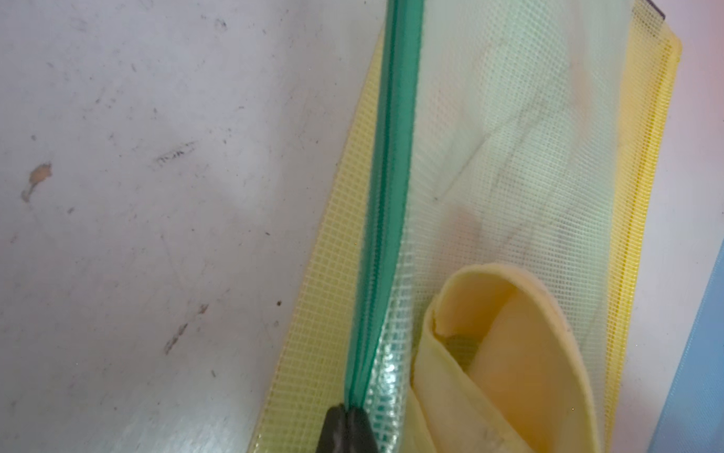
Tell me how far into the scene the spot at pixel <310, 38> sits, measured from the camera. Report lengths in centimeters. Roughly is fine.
around 13 cm
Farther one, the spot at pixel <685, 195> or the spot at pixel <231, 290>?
the spot at pixel <685, 195>
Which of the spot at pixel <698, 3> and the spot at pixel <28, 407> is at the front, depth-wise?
the spot at pixel <28, 407>
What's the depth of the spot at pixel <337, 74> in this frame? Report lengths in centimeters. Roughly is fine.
around 14 cm
